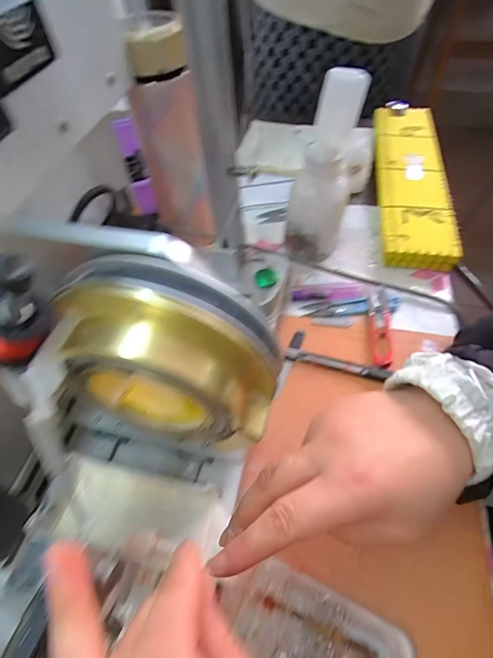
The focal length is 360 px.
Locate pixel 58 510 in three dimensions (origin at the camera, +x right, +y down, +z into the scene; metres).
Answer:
(-0.133, 0.129, 0.255)

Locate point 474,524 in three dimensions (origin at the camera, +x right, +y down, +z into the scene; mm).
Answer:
(164, 140, 258)

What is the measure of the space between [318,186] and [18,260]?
1.023 feet

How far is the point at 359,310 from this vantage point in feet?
1.260

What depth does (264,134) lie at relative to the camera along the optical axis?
579 mm

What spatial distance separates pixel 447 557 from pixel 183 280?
0.267 metres

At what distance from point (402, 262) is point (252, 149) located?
0.293 metres

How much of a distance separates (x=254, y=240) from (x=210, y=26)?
10.09 inches

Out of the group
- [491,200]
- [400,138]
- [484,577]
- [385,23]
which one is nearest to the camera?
[484,577]

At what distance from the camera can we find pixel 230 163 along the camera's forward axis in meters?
0.302

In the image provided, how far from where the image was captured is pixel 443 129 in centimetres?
145.5

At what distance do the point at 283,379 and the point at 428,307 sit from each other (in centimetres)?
17.7

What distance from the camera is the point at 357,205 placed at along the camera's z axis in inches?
19.30

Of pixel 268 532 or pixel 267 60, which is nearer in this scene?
pixel 268 532

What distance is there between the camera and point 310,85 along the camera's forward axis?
2.106ft

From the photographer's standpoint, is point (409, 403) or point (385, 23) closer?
point (409, 403)

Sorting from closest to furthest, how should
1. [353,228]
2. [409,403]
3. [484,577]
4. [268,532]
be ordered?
[268,532], [409,403], [484,577], [353,228]

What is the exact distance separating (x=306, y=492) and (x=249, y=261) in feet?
0.924

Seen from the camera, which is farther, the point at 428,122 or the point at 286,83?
the point at 286,83

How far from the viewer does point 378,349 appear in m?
0.351

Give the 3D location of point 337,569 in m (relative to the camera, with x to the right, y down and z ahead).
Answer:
(0.063, 0.167, 0.250)

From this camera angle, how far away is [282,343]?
0.367m

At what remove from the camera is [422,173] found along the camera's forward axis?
485 mm
